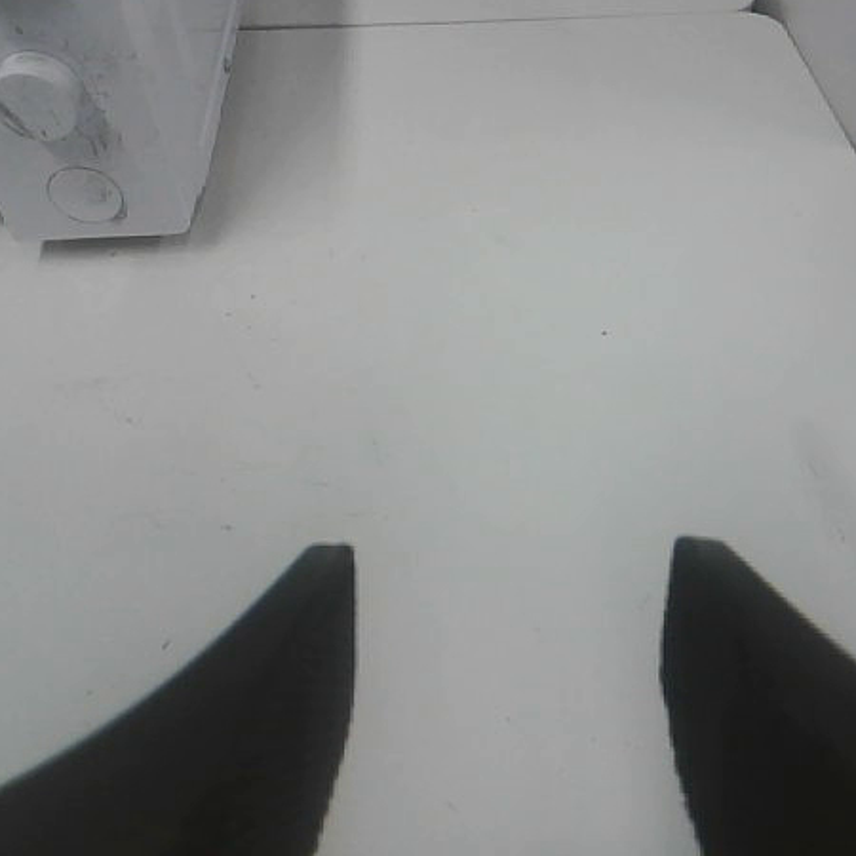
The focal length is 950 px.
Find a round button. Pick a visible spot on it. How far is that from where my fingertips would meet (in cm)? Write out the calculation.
Where the fingertips would meet: at (512, 612), depth ≈ 12.0 cm
Round button: at (84, 194), depth ≈ 48.8 cm
Ahead = object depth - fingertip depth = 48.8 - 12.0 = 36.8 cm
Right of the fingertips ≈ -21.7 cm
Down from the fingertips ≈ -11.8 cm
Distance = sqrt(ahead^2 + right^2 + down^2) = sqrt(36.8^2 + (-21.7)^2 + (-11.8)^2) = 44.3 cm
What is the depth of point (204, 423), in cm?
44.6
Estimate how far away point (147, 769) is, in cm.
7.0
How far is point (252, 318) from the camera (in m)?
0.49
